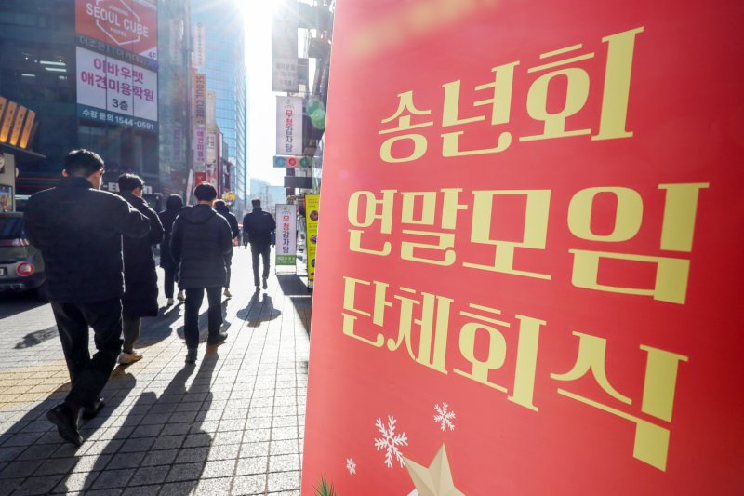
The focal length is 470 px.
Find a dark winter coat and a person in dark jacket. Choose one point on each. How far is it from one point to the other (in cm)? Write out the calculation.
Dark winter coat: at (82, 239), depth ≈ 291.2 cm
Person in dark jacket: at (84, 278), depth ≈ 289.7 cm
Offset across the image ≈ 24.0 cm
Depth offset = 291.2 − 289.7 = 1.5 cm
Distance = √(offset across the image² + depth offset²) = √(24.0² + 1.5²) = 24.0 cm
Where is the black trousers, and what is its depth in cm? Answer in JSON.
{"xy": [78, 347], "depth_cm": 303.3}
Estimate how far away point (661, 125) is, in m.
1.17
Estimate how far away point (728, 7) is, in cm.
110.4
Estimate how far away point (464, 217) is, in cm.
147.3
